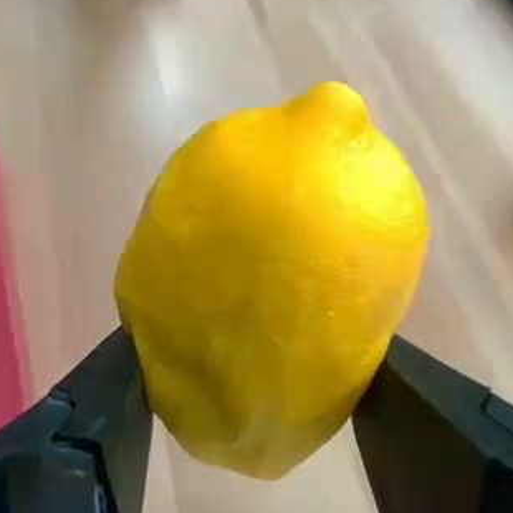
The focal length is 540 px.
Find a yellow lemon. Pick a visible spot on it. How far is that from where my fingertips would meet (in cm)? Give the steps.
Where the fingertips would meet: at (252, 353), depth ~ 10.9 cm
Yellow lemon: at (270, 268), depth ~ 7.4 cm
Forward = object depth - fingertip depth = 7.4 - 10.9 = -3.5 cm
Right of the fingertips ~ -0.1 cm
Down from the fingertips ~ -1.7 cm
Total distance = sqrt(forward**2 + right**2 + down**2) = sqrt((-3.5)**2 + (-0.1)**2 + (-1.7)**2) = 3.9 cm
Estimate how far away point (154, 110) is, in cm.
41.1
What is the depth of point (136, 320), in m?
0.086
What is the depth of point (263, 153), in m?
0.075
